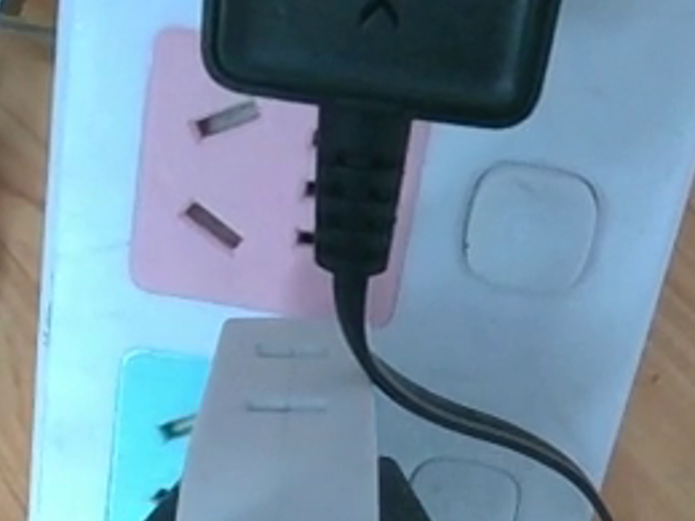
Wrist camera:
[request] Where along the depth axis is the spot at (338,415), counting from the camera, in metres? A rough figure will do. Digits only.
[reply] 0.11
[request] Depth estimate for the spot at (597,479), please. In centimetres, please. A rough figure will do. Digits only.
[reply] 15
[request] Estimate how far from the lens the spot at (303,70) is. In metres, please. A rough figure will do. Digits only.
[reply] 0.09
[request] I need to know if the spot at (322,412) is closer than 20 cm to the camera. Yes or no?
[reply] Yes
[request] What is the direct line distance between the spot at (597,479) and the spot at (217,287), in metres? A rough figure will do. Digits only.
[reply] 0.06
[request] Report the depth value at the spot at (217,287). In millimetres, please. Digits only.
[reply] 146
